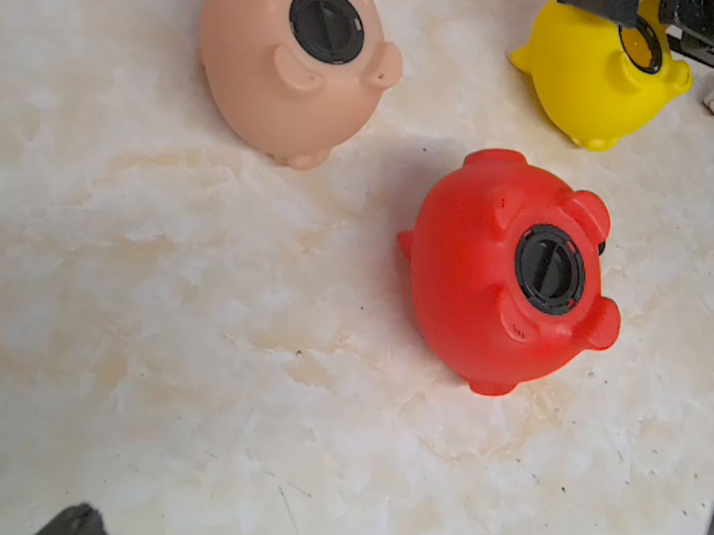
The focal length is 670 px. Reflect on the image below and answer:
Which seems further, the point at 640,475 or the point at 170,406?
the point at 640,475

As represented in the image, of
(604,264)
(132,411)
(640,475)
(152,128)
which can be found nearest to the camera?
(132,411)

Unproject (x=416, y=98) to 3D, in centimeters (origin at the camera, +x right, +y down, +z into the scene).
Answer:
(4.4, -11.7, 47.1)

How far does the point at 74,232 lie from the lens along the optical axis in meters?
0.354

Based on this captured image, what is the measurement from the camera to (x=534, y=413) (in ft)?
1.343

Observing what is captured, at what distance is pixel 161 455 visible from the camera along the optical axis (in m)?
0.332

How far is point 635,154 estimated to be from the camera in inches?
20.94

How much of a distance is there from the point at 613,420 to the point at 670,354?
0.077m

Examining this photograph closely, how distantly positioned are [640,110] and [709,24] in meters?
0.074

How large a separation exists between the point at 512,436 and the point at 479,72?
0.257 meters

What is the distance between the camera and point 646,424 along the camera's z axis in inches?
17.09

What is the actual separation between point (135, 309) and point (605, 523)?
285mm

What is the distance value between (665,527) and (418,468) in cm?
16.2

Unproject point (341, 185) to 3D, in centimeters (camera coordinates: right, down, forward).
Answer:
(-0.8, -5.1, 42.1)

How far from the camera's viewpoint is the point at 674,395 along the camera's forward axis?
0.452 metres

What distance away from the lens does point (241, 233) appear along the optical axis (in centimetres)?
38.6

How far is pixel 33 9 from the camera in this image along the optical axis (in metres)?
0.392

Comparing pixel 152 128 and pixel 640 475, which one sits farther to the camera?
pixel 640 475

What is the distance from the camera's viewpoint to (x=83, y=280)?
1.140 feet

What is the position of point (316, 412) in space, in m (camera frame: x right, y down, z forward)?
(-0.019, 0.068, 0.364)

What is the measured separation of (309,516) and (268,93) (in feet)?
0.649

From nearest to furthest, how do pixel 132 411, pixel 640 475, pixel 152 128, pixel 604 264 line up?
pixel 132 411 → pixel 152 128 → pixel 640 475 → pixel 604 264

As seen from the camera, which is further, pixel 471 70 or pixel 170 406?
pixel 471 70
